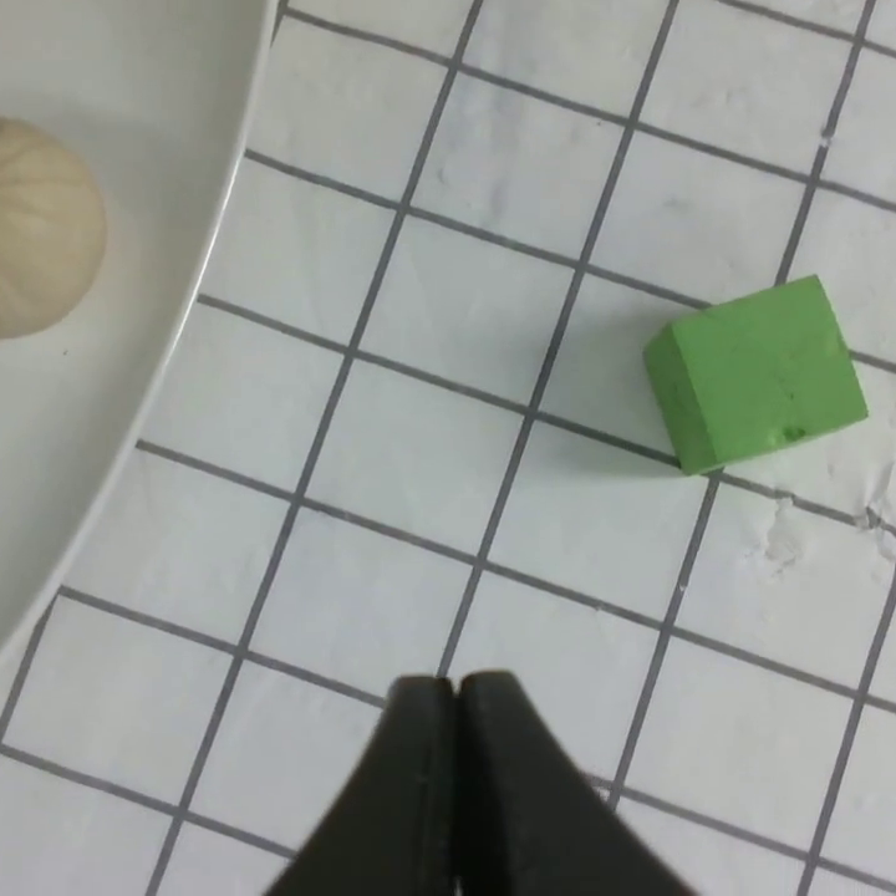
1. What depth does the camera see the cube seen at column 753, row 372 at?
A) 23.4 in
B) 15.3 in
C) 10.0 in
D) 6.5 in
C
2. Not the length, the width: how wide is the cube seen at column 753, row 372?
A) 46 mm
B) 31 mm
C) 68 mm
A
